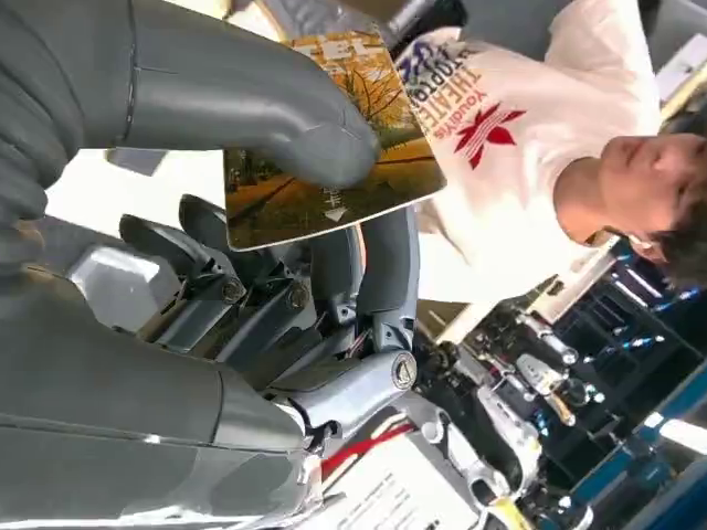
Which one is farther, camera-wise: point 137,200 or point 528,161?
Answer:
I think point 528,161.
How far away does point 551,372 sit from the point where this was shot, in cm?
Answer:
Depth: 389 centimeters.
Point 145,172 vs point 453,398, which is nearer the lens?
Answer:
The nearer one is point 145,172.
